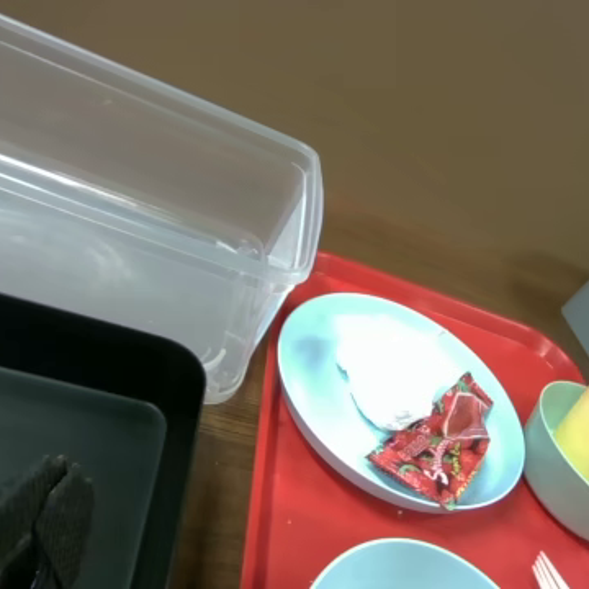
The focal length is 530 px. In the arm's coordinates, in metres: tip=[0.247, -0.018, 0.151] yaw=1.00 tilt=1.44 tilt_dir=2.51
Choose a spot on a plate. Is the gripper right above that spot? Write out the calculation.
Plate: at (311, 354)
Spot straight below the gripper: below the image
Offset right in the image ≈ 0.046 m
Offset up in the image ≈ 0.224 m
Image right, in the arm's axes = (cos(yaw), sin(yaw)) = (cos(1.00), sin(1.00)) = (0.540, 0.841)
Image up, in the arm's axes = (-sin(yaw), cos(yaw)) = (-0.841, 0.540)
Move = offset right × image right + offset up × image up = 0.046 × (0.540, 0.841) + 0.224 × (-0.841, 0.540) = (-0.164, 0.160) m
Goal = tip + move = (0.247, -0.018) + (-0.164, 0.160) = (0.083, 0.142) m
Distance to move = √((-0.164)² + 0.160²) = 0.229 m
Lined up (within 0.02 m)? 0.229 ≥ 0.02, so no
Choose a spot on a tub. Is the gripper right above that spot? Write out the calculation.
Tub: at (64, 215)
Spot straight below the gripper: below the image
Offset right in the image ≈ -0.103 m
Offset up in the image ≈ 0.150 m
Image right, in the arm's axes = (cos(yaw), sin(yaw)) = (cos(1.00), sin(1.00)) = (0.540, 0.841)
Image up, in the arm's axes = (-sin(yaw), cos(yaw)) = (-0.841, 0.540)
Move = offset right × image right + offset up × image up = -0.103 × (0.540, 0.841) + 0.150 × (-0.841, 0.540) = (-0.182, -0.006) m
Goal = tip + move = (0.247, -0.018) + (-0.182, -0.006) = (0.065, -0.024) m
Distance to move = √((-0.182)² + (-0.006)²) = 0.182 m
Lined up (within 0.02 m)? 0.182 ≥ 0.02, so no
